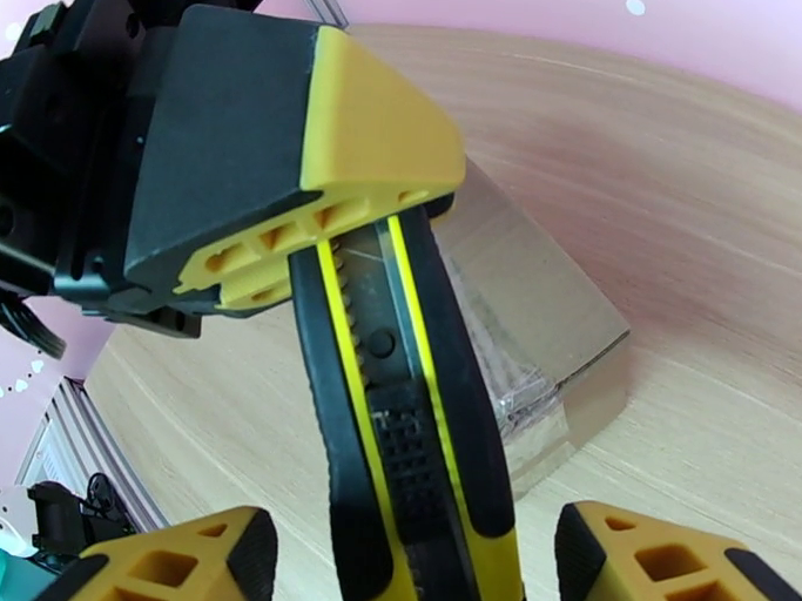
Across and up/down, how far is the yellow-and-black utility knife at (404, 424) from where the TCP is pointing in cm? Round it.
0 cm to the left and 2 cm up.
